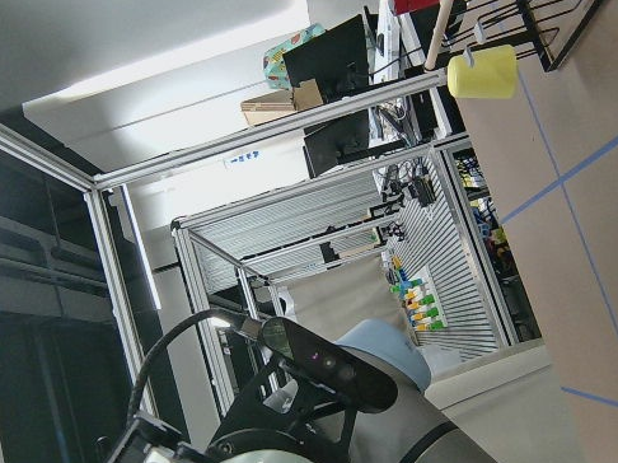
Question: Given pixel [444, 176] and pixel [565, 454], return the one closer to the camera.
Answer: Pixel [565, 454] is the nearer one.

Question: depth from camera for pixel [445, 188]
Round it.
Answer: Roughly 7 ft from the viewpoint.

Question: With pixel [537, 20] as zero, what's the depth of pixel [453, 196]? Round it.
Answer: About 4 ft.

Question: Is the gap between the camera and pixel [312, 56] smaller than 3.5 ft? Write 1 for yes and 0 for no.
Answer: 0

Question: What's the depth to pixel [609, 364]? Round it.
Answer: Somewhere near 3 ft.

